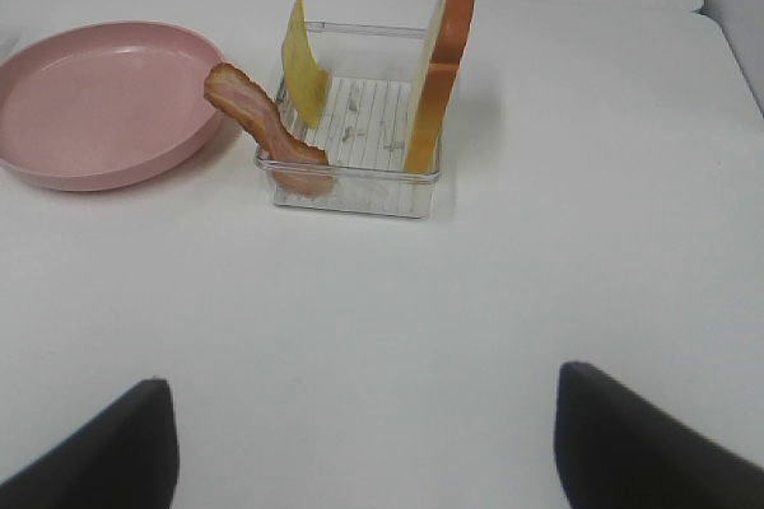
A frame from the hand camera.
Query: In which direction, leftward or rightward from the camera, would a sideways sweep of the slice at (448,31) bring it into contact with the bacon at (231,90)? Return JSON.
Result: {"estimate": "leftward"}
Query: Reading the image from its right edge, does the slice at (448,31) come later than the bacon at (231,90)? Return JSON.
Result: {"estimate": "no"}
